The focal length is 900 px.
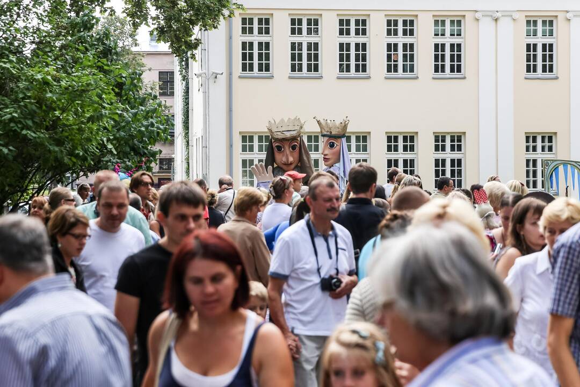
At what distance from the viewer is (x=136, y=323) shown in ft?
15.6

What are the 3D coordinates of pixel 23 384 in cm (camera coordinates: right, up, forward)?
(-83, -59, 283)

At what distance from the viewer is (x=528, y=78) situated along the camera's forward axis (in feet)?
98.9

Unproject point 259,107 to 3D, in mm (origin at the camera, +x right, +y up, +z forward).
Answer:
(-1012, 2808, 29656)

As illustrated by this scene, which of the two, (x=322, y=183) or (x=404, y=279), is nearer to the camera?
(x=404, y=279)

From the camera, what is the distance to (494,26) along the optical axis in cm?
2997

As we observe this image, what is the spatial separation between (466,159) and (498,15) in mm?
4829

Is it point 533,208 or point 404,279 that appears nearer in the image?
point 404,279

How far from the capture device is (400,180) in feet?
43.0

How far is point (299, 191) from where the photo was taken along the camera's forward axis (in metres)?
13.1

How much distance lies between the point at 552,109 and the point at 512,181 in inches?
840

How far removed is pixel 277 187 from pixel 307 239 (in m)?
3.31

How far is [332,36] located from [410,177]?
19705mm

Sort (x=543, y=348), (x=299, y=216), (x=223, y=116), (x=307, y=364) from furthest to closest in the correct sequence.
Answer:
(x=223, y=116) > (x=299, y=216) > (x=307, y=364) > (x=543, y=348)

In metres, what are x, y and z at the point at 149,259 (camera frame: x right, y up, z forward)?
(-0.74, -0.35, 4.75)

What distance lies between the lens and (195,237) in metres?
3.49

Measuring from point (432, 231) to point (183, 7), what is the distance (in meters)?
15.6

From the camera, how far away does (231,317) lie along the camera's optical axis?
3525mm

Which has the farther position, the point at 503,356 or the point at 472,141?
the point at 472,141

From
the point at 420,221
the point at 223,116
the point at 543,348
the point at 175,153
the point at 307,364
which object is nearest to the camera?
the point at 420,221

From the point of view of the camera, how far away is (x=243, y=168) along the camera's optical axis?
29797 millimetres

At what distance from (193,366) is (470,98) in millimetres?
27691

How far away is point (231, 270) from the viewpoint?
352cm
